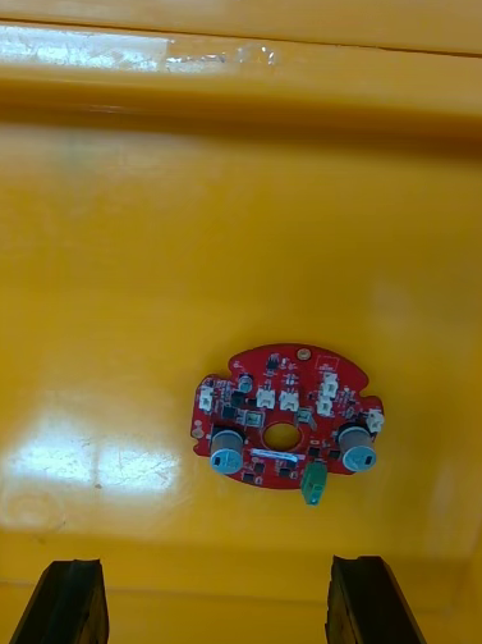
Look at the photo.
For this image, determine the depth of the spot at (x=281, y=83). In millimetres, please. approx. 148 mm
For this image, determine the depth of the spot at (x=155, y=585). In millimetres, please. approx. 293 mm
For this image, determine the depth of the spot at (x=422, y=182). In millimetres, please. approx. 217 mm
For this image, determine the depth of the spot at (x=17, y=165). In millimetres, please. approx. 210 mm
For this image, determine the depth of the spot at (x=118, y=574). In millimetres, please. approx. 290 mm
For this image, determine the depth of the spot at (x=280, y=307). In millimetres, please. approx. 234 mm
